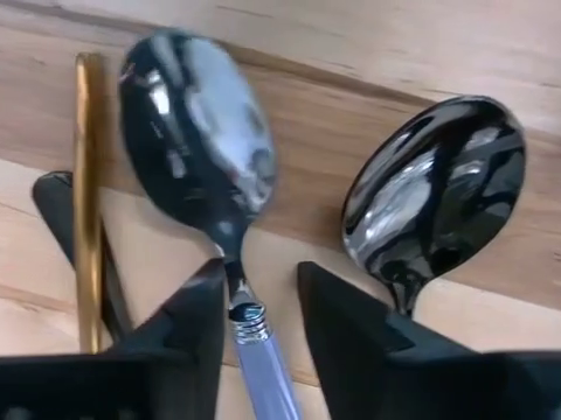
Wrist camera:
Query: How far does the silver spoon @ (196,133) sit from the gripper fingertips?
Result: approx. 0.049 metres
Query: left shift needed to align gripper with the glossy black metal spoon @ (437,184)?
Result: no
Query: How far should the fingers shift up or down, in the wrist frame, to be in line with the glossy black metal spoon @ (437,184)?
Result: 0.033 metres up
